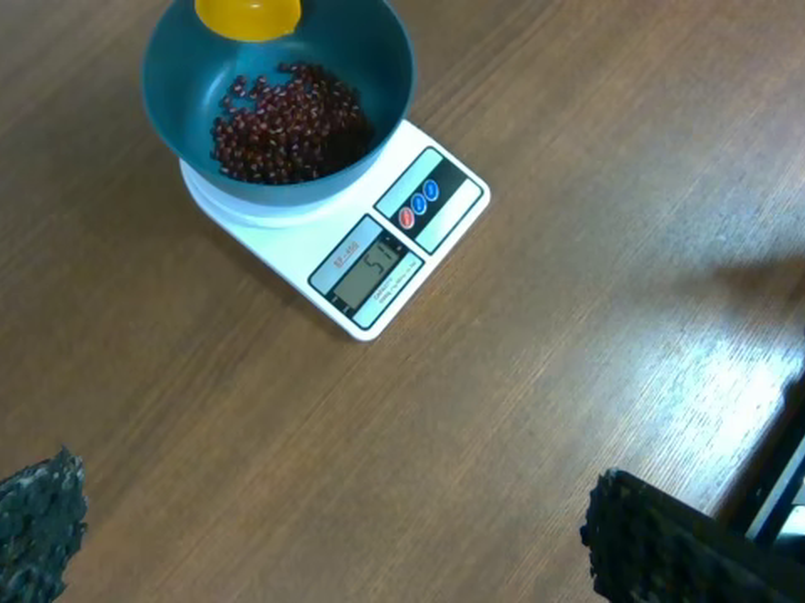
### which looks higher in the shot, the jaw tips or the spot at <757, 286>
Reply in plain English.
The spot at <757, 286> is higher in the shot.

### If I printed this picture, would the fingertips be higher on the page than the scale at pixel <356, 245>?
No.

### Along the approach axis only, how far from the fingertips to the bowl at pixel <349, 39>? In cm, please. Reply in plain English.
Projected onto the approach axis, the distance from the fingertips to the bowl at pixel <349, 39> comes to 35.8 cm.

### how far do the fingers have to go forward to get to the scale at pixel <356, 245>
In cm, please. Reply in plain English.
Projected onto the approach axis, the distance from the fingertips to the scale at pixel <356, 245> comes to 29.9 cm.

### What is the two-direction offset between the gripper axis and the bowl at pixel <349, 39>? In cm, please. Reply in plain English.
The alignment correction needed for the bowl at pixel <349, 39> in the end effector's frame is 0.3 cm to the right and 7.1 cm up.

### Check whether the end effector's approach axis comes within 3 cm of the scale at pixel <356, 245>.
No

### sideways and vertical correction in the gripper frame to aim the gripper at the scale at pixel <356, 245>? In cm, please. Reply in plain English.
The alignment correction needed for the scale at pixel <356, 245> in the gripper's frame is 0.8 cm to the right and 6.3 cm down.

